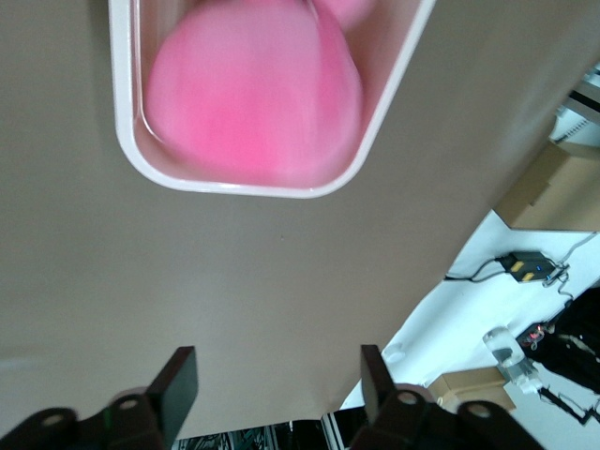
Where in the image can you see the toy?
(254,94)

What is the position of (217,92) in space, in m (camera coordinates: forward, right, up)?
(0.323, -0.075, 0.120)

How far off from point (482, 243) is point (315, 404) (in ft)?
2.483

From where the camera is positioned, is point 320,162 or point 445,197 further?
point 445,197

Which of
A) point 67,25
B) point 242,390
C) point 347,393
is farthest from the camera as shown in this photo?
point 347,393

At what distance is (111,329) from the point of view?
2.250ft

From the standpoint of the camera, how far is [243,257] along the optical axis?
2.125 ft

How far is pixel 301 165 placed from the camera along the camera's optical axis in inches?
14.94

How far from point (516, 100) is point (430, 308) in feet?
2.032

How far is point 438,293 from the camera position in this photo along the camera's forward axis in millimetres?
969

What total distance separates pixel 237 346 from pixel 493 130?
2.243 feet

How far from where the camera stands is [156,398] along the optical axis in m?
0.116

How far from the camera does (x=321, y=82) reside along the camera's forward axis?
0.338 meters

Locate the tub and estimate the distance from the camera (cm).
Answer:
(235, 187), 35.6 cm

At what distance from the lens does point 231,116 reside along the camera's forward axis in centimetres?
33.5

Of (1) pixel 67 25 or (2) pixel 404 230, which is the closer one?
(1) pixel 67 25

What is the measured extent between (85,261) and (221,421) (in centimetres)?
76.6

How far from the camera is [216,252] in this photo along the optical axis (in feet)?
2.046

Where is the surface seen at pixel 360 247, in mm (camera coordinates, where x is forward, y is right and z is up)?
(711, 114, -40)
